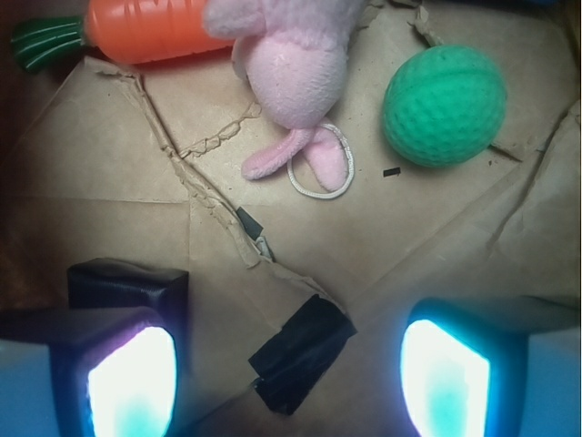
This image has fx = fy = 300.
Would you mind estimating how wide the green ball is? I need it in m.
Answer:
0.038
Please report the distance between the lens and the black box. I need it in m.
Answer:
0.113
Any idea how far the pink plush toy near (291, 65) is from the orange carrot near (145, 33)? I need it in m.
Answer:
0.057
